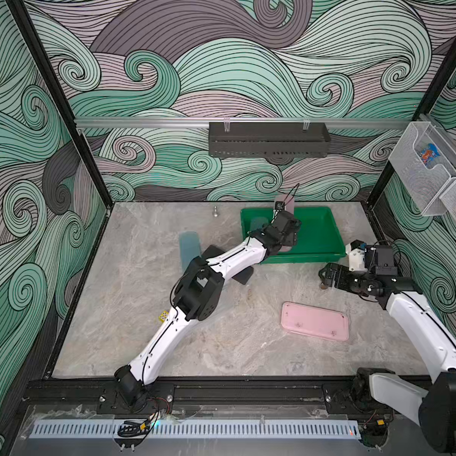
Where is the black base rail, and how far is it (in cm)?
(333, 394), 72.7 cm
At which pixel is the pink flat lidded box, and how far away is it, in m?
(296, 317), 0.876 m
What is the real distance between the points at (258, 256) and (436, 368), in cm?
41.1
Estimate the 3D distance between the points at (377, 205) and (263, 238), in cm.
76.2
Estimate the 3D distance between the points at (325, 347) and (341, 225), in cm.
52.0
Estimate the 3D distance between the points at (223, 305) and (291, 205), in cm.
43.4
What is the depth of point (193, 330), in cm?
86.7
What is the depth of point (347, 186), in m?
1.23
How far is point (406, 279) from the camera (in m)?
0.60
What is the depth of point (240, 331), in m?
0.87
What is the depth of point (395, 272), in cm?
64.3
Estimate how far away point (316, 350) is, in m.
0.83
